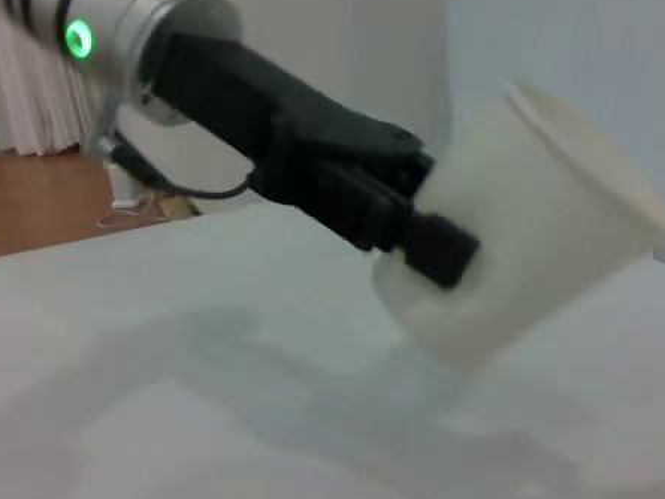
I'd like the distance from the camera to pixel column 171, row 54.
~339 mm
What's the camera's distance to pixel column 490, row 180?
~305 mm
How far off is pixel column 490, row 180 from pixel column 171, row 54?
~127 mm
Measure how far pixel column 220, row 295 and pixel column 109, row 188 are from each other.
~2324 mm
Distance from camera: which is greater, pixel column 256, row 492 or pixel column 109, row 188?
pixel column 109, row 188
